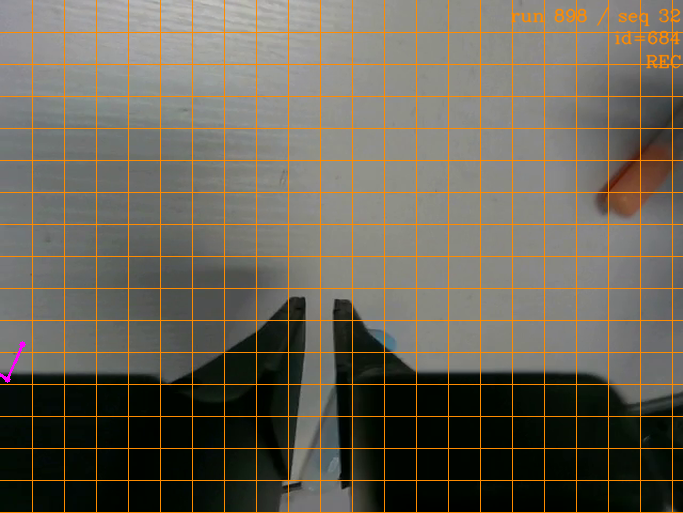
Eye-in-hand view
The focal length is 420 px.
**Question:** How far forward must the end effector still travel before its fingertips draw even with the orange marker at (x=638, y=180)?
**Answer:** 12.3 cm.

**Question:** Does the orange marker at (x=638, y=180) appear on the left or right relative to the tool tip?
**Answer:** Right.

